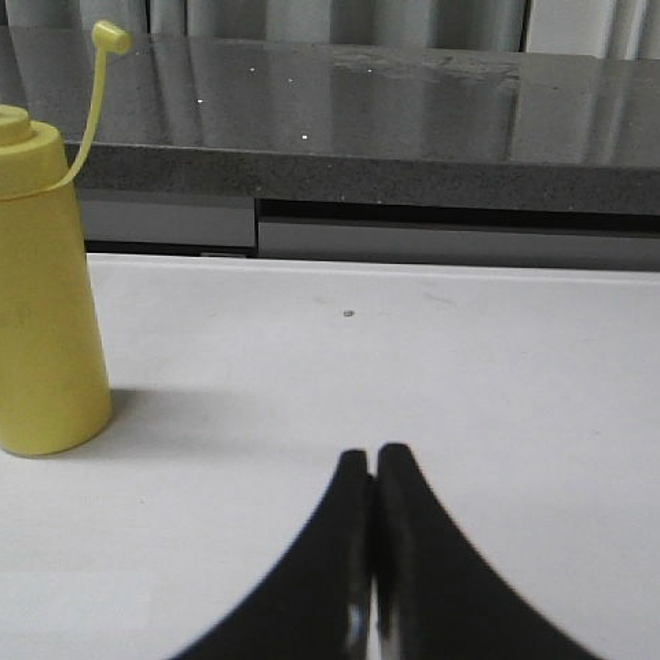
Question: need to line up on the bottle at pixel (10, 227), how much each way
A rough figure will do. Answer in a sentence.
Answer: Translate 16 centimetres to the left and 0 centimetres up.

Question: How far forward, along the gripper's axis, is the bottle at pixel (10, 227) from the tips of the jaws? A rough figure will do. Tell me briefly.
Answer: Close to 19 centimetres.

